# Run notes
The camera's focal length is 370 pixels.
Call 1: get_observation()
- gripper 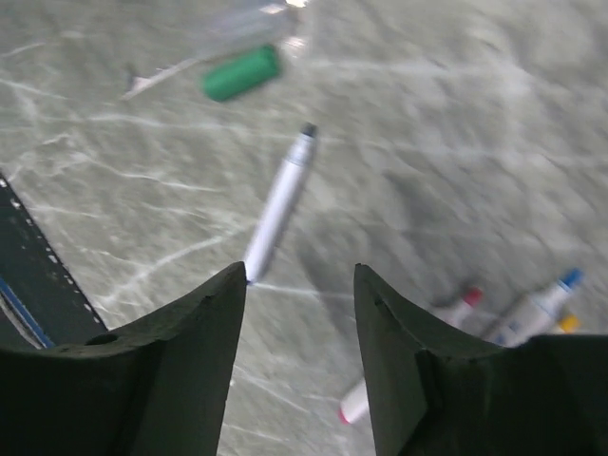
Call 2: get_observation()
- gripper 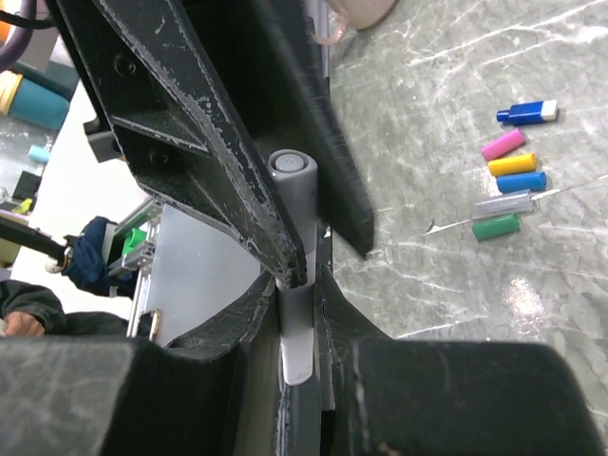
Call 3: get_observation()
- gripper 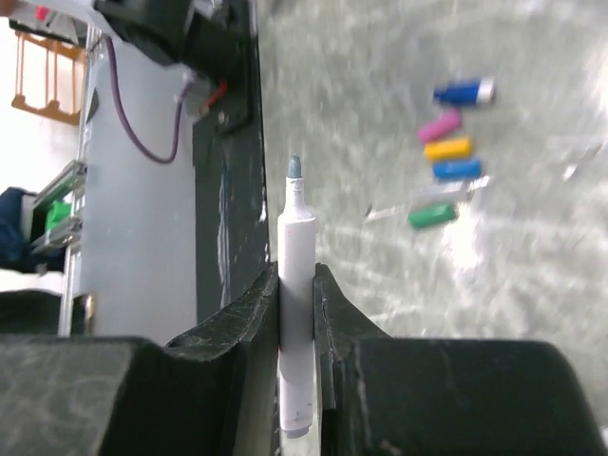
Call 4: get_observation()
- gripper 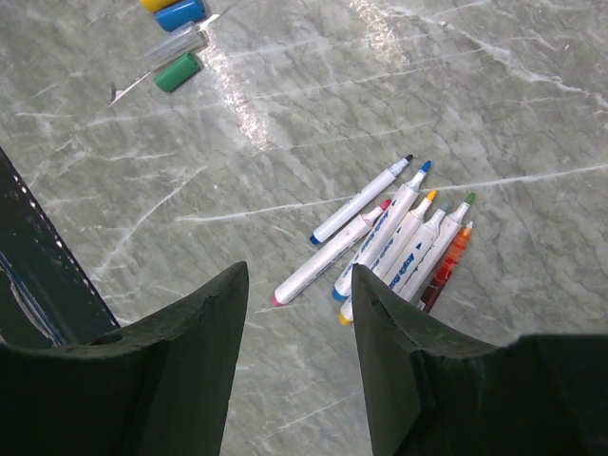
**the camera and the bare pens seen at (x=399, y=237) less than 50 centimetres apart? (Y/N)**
Y

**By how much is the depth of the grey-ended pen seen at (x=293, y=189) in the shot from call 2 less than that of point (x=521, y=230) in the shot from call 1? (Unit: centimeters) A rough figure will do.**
6 centimetres

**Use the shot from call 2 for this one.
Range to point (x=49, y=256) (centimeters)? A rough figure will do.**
94 centimetres

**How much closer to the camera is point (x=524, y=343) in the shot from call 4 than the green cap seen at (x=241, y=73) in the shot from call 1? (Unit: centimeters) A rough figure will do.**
11 centimetres

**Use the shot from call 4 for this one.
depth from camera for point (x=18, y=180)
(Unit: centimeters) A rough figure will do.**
30 centimetres

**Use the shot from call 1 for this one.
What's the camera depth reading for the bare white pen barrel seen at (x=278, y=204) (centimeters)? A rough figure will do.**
17 centimetres

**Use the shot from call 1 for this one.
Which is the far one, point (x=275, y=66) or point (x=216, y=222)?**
point (x=216, y=222)

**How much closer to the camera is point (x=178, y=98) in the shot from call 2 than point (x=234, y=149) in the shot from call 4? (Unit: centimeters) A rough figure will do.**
18 centimetres

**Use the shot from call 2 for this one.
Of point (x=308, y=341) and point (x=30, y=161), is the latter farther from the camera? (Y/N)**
Y

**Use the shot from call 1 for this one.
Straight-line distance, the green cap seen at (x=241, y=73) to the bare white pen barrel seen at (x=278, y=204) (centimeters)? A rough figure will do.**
6 centimetres

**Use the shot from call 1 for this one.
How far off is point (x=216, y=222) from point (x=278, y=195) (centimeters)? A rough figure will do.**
4 centimetres

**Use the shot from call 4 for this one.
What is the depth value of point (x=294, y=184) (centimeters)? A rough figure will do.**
26 centimetres

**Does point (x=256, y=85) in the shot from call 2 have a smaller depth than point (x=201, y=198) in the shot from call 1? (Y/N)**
Y

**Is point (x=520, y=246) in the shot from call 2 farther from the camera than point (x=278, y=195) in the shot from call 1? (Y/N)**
Y

